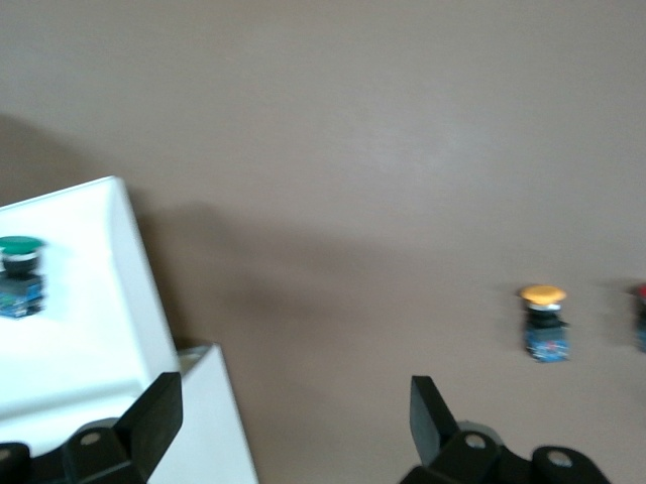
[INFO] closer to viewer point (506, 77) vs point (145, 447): point (145, 447)
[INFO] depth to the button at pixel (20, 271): 394 mm
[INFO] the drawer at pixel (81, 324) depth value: 419 mm
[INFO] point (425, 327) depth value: 460 mm
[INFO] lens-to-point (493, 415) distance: 470 mm
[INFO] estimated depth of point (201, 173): 453 mm
